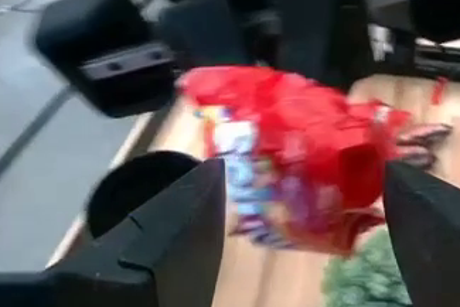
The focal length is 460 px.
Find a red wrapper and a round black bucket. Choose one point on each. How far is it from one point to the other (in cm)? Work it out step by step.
Red wrapper: pixel (303, 143), depth ~ 11.2 cm
Round black bucket: pixel (149, 173), depth ~ 57.3 cm
Gap across the image ~ 17.4 cm
Depth gap = 57.3 - 11.2 = 46.1 cm
Total distance = sqrt(gap across the image**2 + depth gap**2) = sqrt(17.4**2 + 46.1**2) = 49.3 cm
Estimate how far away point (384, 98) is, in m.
0.77
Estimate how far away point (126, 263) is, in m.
0.06
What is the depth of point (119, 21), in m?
0.18
